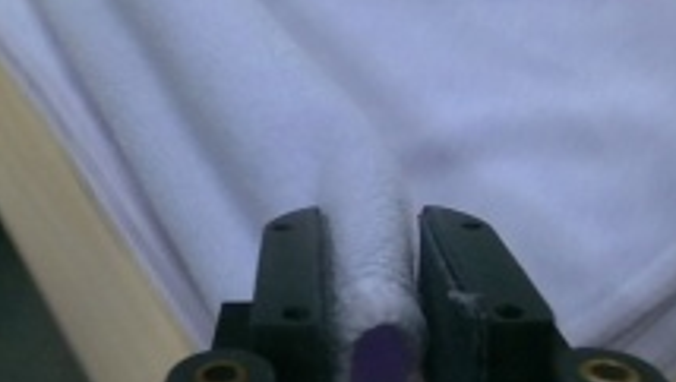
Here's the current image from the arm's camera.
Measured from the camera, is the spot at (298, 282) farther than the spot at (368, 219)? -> Nope.
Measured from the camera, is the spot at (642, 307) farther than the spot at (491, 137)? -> Nope.
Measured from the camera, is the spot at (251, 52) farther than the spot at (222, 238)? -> Yep.
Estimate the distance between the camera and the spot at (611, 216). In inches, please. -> 6 inches.
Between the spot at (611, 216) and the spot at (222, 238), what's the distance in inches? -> 3 inches.
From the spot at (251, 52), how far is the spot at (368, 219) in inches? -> 3 inches.
